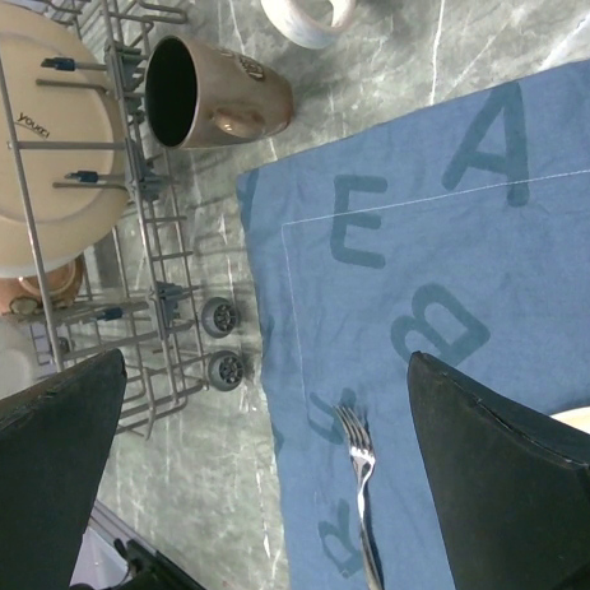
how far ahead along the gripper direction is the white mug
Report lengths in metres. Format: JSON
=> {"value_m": 0.182}
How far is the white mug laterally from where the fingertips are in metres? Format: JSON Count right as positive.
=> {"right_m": 0.008}
